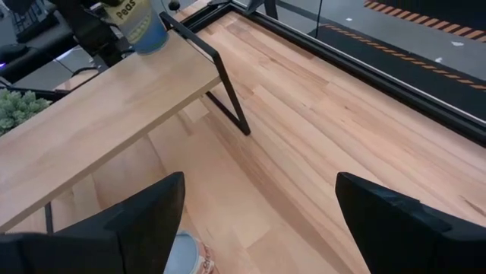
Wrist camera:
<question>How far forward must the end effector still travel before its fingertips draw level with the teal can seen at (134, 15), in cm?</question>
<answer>31.9 centimetres</answer>
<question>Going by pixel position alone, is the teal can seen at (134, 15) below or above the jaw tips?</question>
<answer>above</answer>
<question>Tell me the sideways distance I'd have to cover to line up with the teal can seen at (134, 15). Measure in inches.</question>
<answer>left: 6.8 inches</answer>
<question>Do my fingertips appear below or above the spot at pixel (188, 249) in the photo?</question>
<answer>above</answer>
